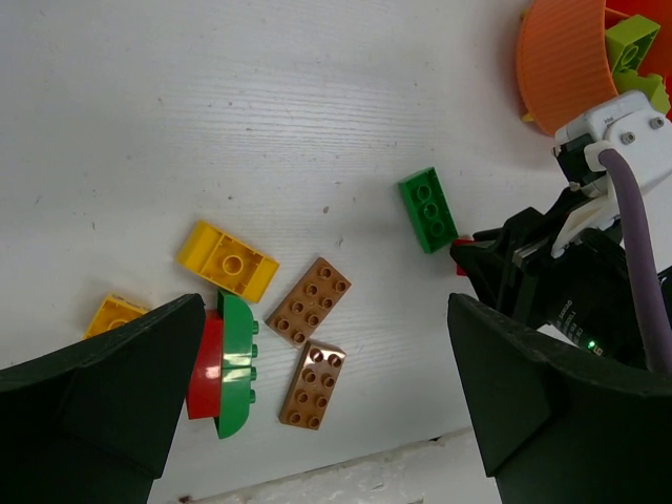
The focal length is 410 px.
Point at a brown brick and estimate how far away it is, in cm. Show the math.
Pixel: (308, 301)
Opposite edges: (281, 335), (335, 270)
Size in the image = √((335 − 281)² + (335 − 270)²) = 85 px
Physical size ≈ 6.2 cm
Distance = focal length × physical size / size in the image = 410 × 6.2 / 85 = 29.9 cm
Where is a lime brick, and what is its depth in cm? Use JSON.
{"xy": [630, 42], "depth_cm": 26.7}
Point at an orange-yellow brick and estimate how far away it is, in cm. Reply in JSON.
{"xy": [113, 313], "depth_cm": 24.1}
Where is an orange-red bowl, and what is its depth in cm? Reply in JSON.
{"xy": [562, 63], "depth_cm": 30.4}
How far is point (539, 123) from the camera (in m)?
0.358
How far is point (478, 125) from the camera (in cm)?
35.6
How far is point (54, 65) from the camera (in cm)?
23.4
